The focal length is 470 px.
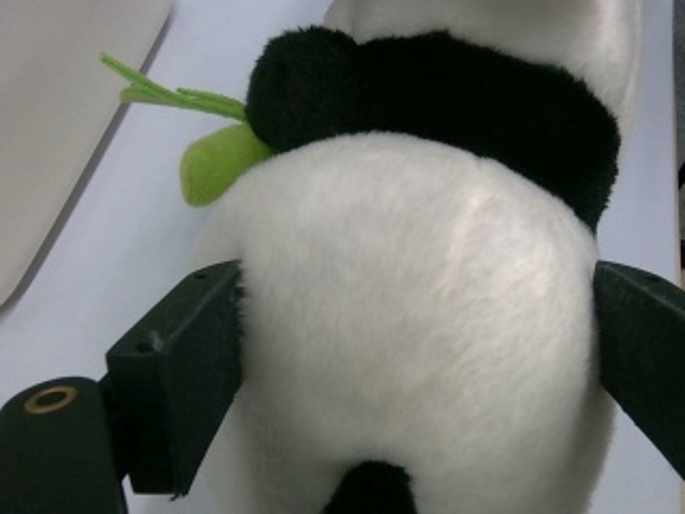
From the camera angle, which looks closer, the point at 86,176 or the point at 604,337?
the point at 604,337

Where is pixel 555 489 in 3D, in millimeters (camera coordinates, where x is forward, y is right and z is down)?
(83, 40, 43)

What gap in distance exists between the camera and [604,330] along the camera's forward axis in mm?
85

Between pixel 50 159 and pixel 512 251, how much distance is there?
0.222 m

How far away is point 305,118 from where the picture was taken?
4.68 inches

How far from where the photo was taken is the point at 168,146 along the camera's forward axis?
262 mm

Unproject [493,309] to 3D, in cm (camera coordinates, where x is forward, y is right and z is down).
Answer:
(7.8, 2.6, 0.9)

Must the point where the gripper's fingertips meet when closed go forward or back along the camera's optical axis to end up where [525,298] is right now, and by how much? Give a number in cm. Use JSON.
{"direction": "back", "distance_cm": 3.3}

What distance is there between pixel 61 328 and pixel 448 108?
0.656 feet

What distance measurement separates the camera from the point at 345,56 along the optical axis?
0.117 meters

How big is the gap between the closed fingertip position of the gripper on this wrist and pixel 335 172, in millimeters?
34

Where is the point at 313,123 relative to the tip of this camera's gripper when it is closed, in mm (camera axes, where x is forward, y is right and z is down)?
(6, -25, -41)

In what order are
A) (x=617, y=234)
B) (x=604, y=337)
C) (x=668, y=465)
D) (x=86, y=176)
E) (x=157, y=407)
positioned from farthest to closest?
(x=86, y=176) > (x=617, y=234) > (x=668, y=465) > (x=604, y=337) > (x=157, y=407)

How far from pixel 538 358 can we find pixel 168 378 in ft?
0.196

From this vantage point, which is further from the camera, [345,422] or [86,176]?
[86,176]

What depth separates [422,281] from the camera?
0.258ft

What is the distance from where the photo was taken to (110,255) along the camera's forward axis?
0.235 m

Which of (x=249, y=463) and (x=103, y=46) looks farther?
(x=103, y=46)

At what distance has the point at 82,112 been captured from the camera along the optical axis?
0.238 meters

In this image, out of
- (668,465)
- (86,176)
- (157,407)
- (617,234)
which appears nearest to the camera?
(157,407)

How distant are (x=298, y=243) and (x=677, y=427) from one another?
0.227ft

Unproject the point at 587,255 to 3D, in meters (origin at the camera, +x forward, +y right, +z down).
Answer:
(0.092, 0.051, 0.000)

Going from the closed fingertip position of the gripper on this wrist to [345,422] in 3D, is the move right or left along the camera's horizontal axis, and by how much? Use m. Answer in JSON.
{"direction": "left", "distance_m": 0.017}

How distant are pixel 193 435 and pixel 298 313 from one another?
0.026 meters

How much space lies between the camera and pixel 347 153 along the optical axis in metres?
0.106

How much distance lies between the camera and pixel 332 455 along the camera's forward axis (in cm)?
8.4

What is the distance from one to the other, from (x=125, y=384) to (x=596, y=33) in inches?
4.62
